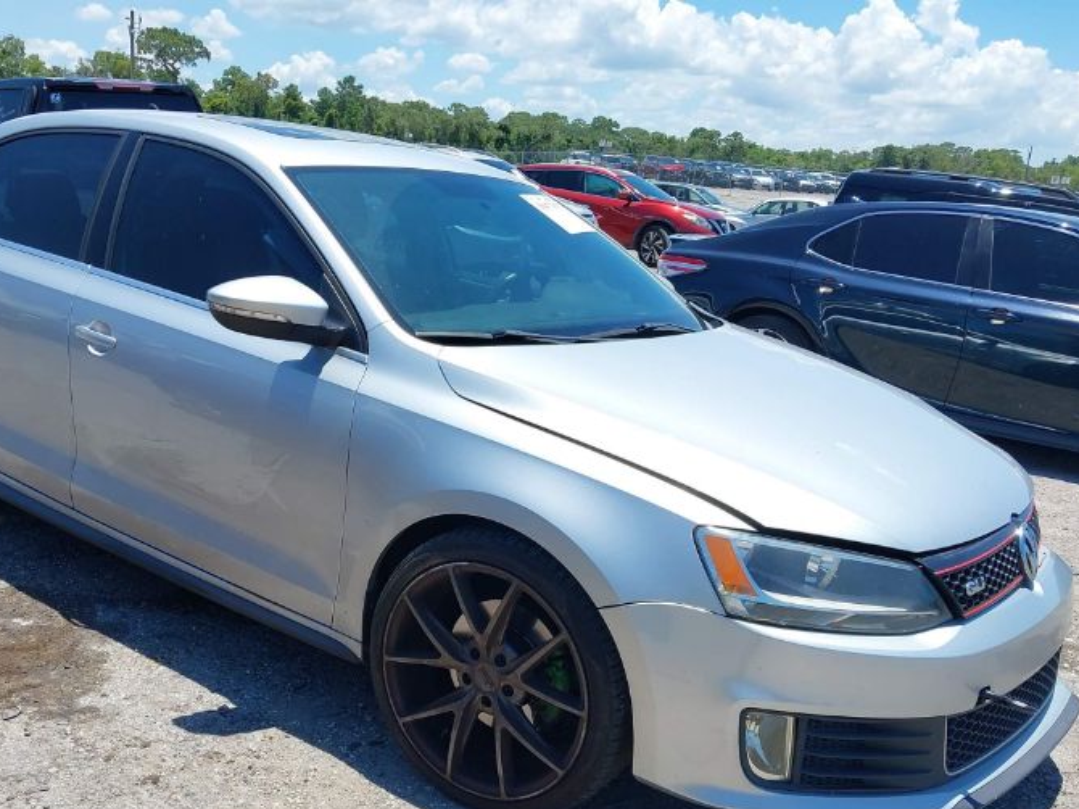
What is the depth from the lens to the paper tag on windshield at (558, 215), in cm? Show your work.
Opposite edges: (518, 196), (597, 229)
Physical size parallel to the image plane ~ 31.1 cm
Apparent size = sqrt((597 - 518)**2 + (229 - 196)**2) = 86 px
Focal length ~ 1200 px
Depth = focal length * physical size / apparent size = 1200 * 31.1 / 86 = 434.0 cm
